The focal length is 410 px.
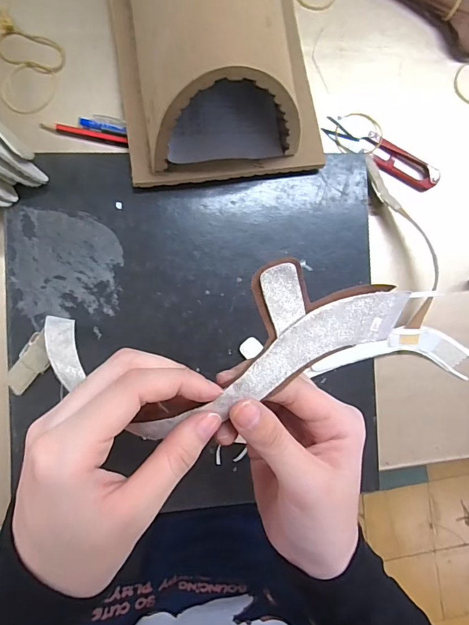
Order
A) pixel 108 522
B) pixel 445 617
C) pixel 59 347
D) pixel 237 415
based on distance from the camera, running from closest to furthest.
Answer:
pixel 108 522, pixel 237 415, pixel 59 347, pixel 445 617

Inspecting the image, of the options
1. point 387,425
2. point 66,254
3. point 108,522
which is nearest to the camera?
point 108,522

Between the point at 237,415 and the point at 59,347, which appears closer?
the point at 237,415

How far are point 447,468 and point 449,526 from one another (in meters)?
0.163

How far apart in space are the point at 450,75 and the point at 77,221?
1.254 feet

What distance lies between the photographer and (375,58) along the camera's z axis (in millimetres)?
387

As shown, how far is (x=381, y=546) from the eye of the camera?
3.553ft

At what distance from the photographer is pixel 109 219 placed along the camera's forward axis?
0.334m

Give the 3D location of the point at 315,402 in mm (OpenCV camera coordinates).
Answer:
(42, 47, 211)

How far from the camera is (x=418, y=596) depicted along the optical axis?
1.113m

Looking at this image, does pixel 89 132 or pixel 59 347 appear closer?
pixel 59 347

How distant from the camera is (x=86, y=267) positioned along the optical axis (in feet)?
1.084

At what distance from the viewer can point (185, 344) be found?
33.9 cm

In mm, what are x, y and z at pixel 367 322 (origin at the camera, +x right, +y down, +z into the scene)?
(69, 5, 210)

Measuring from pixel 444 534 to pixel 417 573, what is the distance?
13.2 centimetres

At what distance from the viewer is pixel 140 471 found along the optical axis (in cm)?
18.2

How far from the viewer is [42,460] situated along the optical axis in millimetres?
160

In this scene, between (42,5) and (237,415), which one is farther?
(42,5)

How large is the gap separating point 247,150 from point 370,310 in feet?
0.635

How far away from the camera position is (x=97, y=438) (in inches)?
6.52

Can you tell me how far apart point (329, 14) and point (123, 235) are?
290 millimetres

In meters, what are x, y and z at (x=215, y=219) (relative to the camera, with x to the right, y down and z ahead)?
(-0.016, -0.079, 0.344)

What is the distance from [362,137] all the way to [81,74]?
26.0 centimetres
